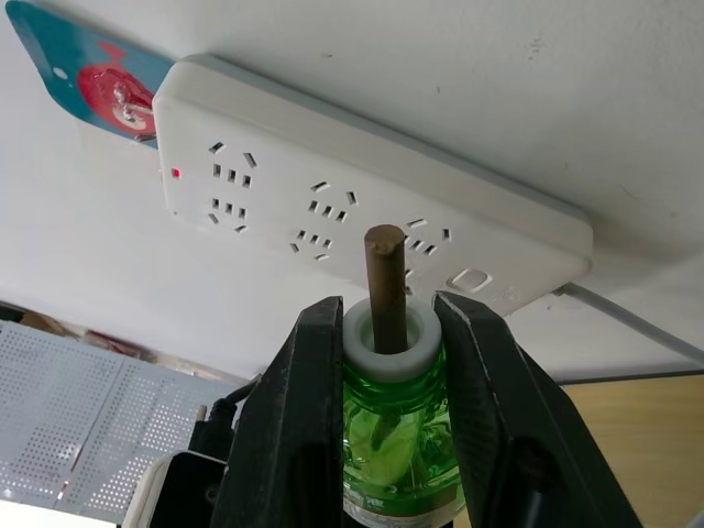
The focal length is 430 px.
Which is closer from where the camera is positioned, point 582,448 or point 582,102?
point 582,448

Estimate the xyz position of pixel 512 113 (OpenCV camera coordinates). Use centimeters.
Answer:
(5.1, -4.7, 13.5)

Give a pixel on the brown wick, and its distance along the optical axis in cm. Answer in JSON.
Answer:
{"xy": [384, 281], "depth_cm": 7.8}

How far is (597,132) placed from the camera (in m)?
0.132

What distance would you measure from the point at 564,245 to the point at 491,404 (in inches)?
4.36

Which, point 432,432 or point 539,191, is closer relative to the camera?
point 432,432

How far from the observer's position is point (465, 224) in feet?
0.500

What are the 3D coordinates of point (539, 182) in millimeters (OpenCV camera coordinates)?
(70, -30, 159)

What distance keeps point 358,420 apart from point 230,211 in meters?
0.124

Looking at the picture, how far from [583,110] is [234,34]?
0.111 m

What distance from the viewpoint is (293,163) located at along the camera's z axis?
14.7cm

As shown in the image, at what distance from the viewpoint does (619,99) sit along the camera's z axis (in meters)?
0.120

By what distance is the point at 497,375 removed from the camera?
0.066m

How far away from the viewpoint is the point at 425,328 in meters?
0.087

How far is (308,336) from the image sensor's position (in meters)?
0.077

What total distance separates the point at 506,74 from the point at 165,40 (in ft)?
0.368

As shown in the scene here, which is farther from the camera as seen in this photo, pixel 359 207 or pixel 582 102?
pixel 359 207

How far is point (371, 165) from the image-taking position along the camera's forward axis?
0.472 ft
